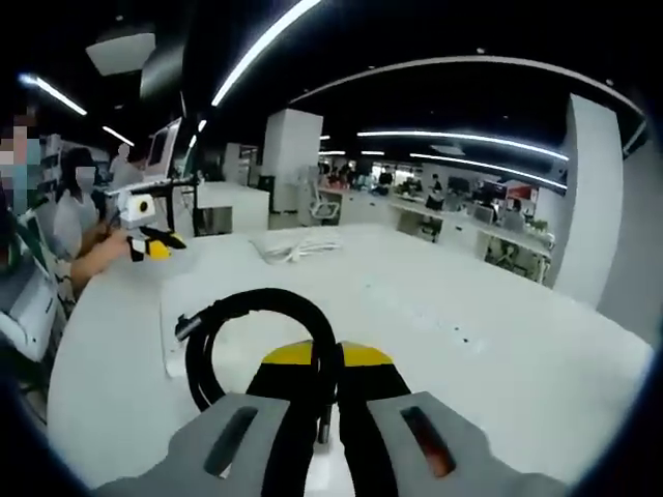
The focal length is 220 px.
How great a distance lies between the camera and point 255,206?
2.07 metres

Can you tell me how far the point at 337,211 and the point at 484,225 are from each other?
6.907 feet

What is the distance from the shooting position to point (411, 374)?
228mm

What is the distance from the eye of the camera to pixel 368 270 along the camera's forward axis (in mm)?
538

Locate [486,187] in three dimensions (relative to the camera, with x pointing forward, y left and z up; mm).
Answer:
(3526, -3211, 1226)

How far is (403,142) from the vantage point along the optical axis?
4944 millimetres

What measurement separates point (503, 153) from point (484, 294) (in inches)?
204.87

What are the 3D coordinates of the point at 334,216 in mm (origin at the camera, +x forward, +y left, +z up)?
(3293, -71, 466)

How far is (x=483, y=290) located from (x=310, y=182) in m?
3.50

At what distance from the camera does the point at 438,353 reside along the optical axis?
26.2cm

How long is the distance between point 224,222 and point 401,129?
443.9 centimetres

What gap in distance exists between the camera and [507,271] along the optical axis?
2.102 feet

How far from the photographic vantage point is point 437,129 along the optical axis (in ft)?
12.49

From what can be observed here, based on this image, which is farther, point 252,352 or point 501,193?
point 501,193

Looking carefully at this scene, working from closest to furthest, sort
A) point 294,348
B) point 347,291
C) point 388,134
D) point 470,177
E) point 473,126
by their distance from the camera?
point 294,348
point 347,291
point 473,126
point 470,177
point 388,134

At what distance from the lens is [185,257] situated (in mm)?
470

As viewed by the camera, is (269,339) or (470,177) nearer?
(269,339)
